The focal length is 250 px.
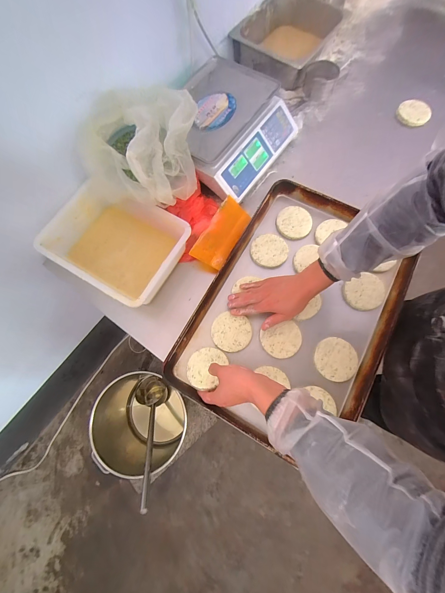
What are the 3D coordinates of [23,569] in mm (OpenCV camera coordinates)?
(-907, 1244, 1117)

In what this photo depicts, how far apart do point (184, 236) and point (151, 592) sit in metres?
1.579

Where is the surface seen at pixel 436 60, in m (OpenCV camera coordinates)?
(0.750, -0.826, 0.858)

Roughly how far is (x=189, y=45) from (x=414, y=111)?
28.30 inches

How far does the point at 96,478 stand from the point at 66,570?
1.233 ft

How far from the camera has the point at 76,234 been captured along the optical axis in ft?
2.103

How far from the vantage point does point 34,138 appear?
93.8cm

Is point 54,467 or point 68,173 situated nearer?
point 68,173

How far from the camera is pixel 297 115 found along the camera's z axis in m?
0.796

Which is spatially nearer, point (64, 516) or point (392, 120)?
point (392, 120)

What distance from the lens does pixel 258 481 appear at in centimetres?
117.2

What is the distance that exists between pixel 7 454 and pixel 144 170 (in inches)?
57.29

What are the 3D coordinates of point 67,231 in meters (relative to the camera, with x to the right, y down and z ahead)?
(-0.392, -0.165, 0.620)

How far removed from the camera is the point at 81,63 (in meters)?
0.775

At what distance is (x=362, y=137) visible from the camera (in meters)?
0.789

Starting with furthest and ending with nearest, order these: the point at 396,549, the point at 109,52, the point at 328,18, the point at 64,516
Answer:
the point at 64,516
the point at 328,18
the point at 109,52
the point at 396,549

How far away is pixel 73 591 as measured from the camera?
1103 mm

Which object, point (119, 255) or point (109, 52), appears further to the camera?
point (109, 52)

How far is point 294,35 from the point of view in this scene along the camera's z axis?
3.015 feet

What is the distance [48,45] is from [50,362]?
108.9 centimetres

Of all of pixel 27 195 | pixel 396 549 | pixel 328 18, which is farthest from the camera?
pixel 27 195

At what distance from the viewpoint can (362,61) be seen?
2.860ft

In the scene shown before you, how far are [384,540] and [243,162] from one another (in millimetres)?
750
